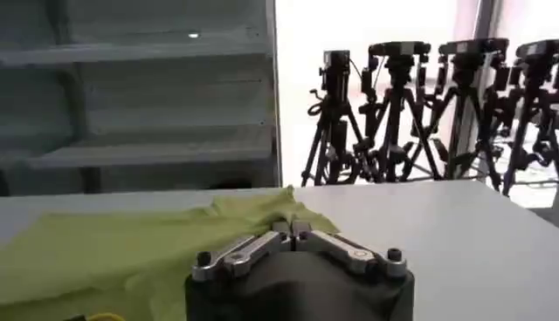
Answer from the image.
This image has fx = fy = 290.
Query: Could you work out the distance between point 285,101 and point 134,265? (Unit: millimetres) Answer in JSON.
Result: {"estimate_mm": 1252}
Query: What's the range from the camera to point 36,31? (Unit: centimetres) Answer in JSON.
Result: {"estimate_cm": 114.0}
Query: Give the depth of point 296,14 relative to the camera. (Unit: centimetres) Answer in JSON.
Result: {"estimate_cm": 143.1}
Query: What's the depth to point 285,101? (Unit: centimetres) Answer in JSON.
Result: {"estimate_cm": 151.7}
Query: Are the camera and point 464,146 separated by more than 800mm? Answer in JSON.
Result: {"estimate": true}
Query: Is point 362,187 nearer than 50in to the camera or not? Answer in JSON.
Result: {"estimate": true}
